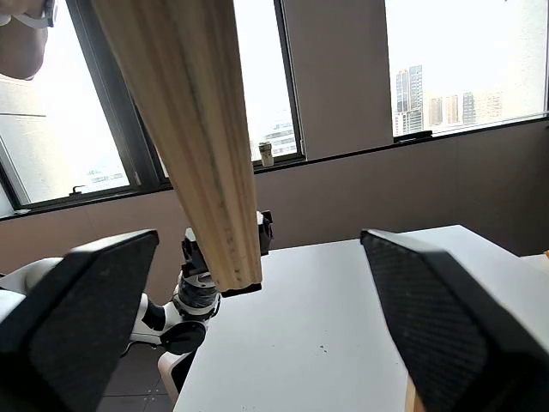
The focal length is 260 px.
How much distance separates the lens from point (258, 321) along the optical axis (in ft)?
1.990

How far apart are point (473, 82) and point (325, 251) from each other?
136.8cm

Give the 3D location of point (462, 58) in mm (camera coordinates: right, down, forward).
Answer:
(1050, -866, 1377)

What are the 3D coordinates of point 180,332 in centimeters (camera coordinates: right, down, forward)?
(-13.5, 17.7, 41.6)

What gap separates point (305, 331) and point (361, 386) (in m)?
0.154

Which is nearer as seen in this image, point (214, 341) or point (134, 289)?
point (134, 289)

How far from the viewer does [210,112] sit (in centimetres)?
11.1

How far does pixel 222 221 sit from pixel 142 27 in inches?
3.73

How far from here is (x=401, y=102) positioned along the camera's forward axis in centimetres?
146.3

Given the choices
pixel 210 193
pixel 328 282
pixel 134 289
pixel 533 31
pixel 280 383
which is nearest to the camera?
pixel 134 289

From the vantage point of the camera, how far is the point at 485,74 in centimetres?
139.0

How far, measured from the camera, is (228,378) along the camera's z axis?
18.83 inches

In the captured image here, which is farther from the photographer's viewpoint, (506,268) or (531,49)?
(531,49)

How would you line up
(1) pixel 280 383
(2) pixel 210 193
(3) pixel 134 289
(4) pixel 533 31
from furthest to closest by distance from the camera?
(4) pixel 533 31 > (1) pixel 280 383 > (2) pixel 210 193 > (3) pixel 134 289

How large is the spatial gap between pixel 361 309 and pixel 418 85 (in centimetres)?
141.7

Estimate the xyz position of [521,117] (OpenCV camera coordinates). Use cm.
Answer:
(138.7, -56.5, 139.0)

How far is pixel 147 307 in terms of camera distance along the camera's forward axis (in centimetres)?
39.5

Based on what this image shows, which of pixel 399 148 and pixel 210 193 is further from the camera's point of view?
pixel 399 148

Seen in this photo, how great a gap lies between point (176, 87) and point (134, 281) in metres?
0.076

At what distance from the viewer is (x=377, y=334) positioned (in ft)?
1.663

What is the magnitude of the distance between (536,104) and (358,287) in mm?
1679

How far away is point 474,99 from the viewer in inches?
56.27

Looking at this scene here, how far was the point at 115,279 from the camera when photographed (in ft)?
0.247
